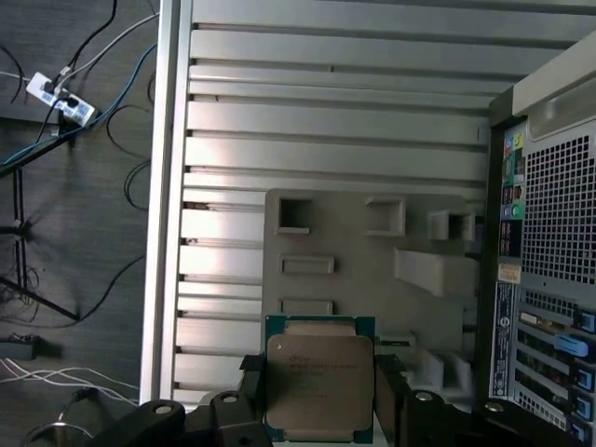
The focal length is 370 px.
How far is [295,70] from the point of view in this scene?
405 millimetres

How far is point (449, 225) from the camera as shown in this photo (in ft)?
1.263

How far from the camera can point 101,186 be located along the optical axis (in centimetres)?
123.1

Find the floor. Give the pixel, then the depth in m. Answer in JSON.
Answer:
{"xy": [98, 196], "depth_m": 1.232}

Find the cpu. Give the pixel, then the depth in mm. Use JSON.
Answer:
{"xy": [320, 372], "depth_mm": 140}

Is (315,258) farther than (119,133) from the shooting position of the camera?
No

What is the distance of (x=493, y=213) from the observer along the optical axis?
1.266ft

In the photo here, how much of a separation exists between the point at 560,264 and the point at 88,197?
1.318 metres

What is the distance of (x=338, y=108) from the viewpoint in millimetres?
405

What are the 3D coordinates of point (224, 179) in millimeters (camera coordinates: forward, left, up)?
(404, 80, 53)

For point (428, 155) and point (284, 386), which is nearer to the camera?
point (284, 386)

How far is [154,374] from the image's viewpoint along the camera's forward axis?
401 mm

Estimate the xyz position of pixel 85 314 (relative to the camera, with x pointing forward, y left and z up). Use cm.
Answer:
(123.3, 71.9, -29.1)

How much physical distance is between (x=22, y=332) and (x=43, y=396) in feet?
0.745

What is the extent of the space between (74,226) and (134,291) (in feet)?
0.978

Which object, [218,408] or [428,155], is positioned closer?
[218,408]

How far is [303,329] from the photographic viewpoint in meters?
0.149

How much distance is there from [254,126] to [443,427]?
1.178ft

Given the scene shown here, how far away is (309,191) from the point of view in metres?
0.397
